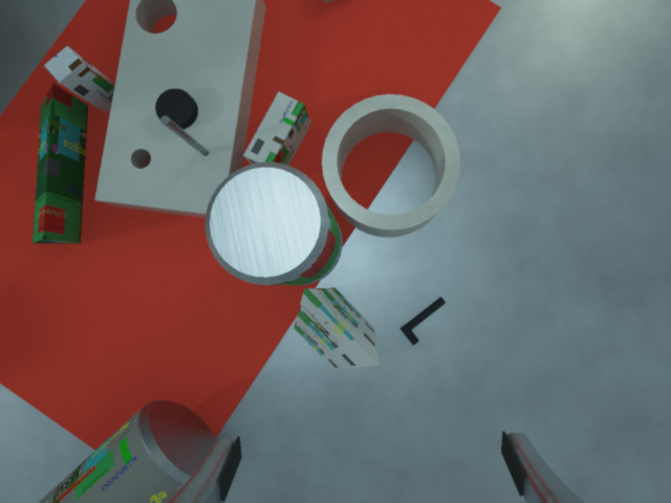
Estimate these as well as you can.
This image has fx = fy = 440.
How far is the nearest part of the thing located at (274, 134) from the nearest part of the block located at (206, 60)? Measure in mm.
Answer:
13 millimetres
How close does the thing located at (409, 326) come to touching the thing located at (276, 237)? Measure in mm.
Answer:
70 millimetres
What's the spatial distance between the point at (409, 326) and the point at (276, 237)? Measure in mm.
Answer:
153 millimetres
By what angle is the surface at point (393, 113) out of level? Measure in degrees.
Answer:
89 degrees
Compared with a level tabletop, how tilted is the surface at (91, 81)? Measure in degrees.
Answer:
90 degrees
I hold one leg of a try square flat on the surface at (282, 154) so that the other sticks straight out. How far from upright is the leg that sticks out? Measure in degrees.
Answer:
89 degrees
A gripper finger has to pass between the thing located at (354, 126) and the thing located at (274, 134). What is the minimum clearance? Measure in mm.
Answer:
28 millimetres
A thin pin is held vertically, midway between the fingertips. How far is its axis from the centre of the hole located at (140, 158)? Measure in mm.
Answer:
224 millimetres
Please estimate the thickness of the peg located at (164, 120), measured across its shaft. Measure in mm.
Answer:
5 millimetres
